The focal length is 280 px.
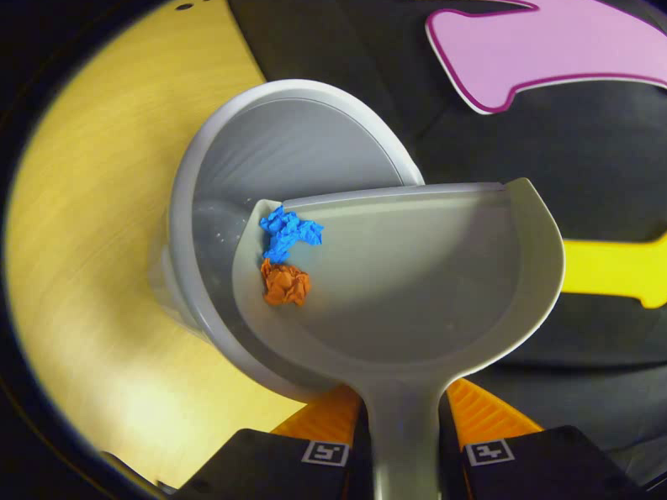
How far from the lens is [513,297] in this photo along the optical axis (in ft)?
0.418

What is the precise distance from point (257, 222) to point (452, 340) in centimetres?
15.5

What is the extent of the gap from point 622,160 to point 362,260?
0.907 feet

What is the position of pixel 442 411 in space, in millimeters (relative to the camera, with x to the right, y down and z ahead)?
(38, 73, 82)

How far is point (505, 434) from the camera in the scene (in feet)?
0.186

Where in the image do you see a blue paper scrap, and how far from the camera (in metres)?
(290, 231), 0.188 metres

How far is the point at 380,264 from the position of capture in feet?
0.534

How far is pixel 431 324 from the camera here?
137mm

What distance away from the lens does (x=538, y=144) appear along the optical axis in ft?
0.622

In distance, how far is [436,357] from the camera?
127 mm

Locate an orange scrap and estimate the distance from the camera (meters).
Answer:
(285, 282), 0.166 meters

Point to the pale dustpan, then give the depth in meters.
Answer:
(420, 293), 0.148 meters

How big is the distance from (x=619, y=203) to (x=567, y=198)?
0.217ft

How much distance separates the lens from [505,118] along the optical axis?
19.5 centimetres

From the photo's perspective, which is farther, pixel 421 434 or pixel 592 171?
pixel 592 171

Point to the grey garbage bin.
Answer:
[268,150]

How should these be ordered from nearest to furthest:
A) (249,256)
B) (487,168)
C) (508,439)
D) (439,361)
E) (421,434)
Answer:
1. (508,439)
2. (421,434)
3. (439,361)
4. (249,256)
5. (487,168)

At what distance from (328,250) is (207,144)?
0.107 m

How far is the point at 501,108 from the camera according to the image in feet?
0.621

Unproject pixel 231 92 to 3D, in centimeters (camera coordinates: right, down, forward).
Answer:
(-23.1, -35.0, 42.6)
